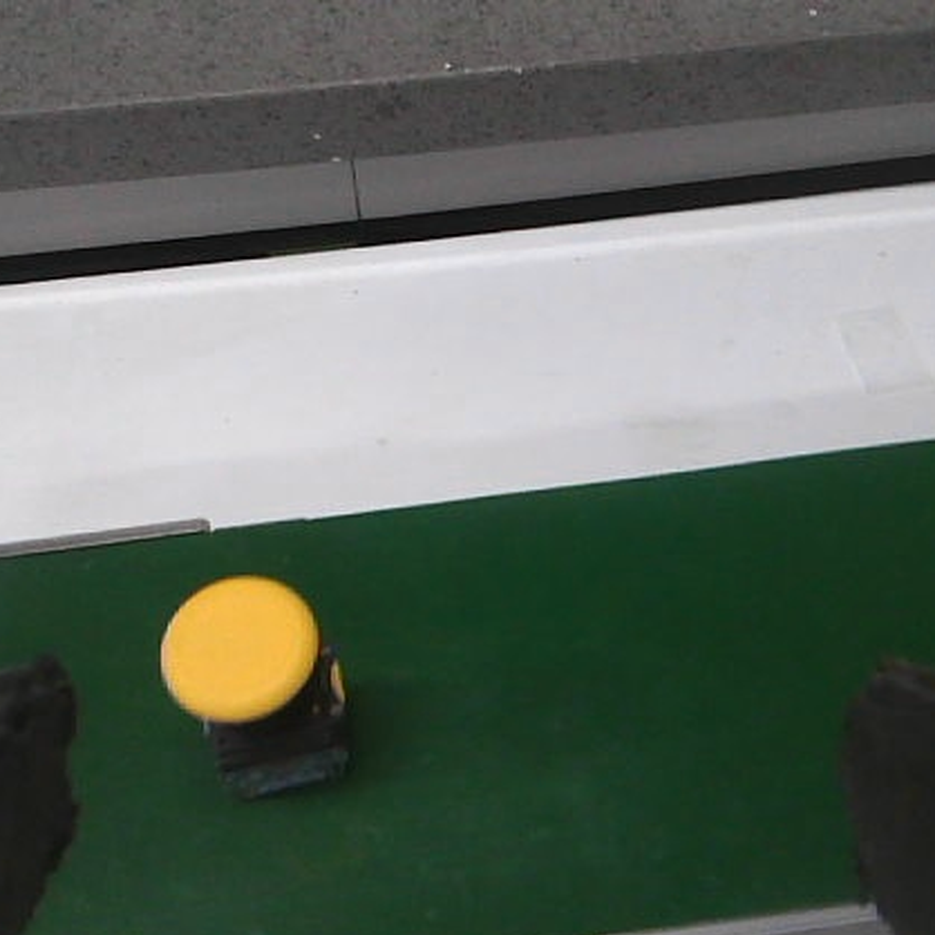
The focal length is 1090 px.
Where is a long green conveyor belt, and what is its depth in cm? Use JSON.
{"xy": [602, 676], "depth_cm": 33.7}
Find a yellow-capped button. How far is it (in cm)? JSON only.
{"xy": [244, 638], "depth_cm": 28.4}
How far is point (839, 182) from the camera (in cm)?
54.6
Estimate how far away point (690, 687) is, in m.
0.335
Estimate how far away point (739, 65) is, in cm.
46.6
